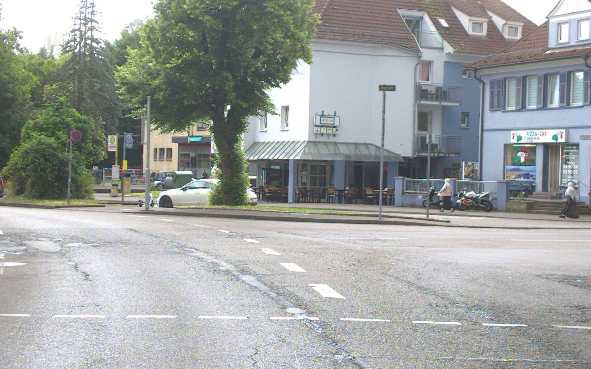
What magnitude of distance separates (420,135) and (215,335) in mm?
49647

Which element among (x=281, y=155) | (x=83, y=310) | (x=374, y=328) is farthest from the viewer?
(x=281, y=155)

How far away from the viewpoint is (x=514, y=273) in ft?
54.8

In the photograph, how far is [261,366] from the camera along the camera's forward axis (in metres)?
8.05

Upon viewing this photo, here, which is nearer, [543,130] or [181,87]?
[181,87]

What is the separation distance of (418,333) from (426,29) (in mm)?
54507

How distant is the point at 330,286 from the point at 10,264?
518 cm

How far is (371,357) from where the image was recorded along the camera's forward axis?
8.52m

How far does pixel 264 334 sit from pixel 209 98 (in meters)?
28.2

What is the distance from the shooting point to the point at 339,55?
56.9m

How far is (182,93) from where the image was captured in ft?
124

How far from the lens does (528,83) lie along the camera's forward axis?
52.0 m

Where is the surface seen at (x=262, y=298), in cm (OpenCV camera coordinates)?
(-36, 135, 1213)

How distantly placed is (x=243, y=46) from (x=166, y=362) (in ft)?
93.9

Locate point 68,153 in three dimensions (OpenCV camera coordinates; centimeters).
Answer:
(-923, -110, 4323)

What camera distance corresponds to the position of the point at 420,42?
58.6 meters

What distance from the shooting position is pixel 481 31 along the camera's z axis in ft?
204

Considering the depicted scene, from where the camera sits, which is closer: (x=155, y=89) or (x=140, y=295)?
(x=140, y=295)

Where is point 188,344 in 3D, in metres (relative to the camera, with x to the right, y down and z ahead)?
(-0.90, 1.40, 9.06)

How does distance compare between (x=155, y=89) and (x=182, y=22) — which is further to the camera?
(x=155, y=89)

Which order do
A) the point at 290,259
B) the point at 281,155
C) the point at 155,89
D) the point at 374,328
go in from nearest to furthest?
1. the point at 374,328
2. the point at 290,259
3. the point at 155,89
4. the point at 281,155

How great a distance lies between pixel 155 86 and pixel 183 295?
2753 cm

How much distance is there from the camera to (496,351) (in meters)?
9.02
